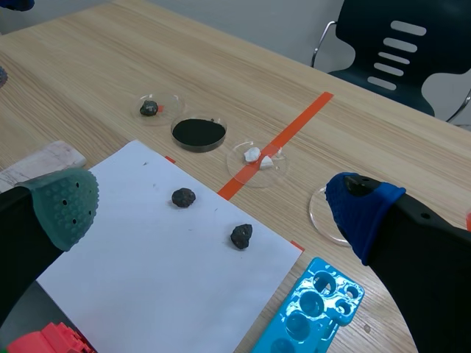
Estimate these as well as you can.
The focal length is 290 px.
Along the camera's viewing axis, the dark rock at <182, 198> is 14.3 inches out.
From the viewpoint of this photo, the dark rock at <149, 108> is 18.6 inches away.
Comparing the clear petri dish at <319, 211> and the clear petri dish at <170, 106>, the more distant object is the clear petri dish at <170, 106>.
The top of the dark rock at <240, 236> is 0.7 inches above the table.
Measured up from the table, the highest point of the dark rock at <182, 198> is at 0.7 inches.
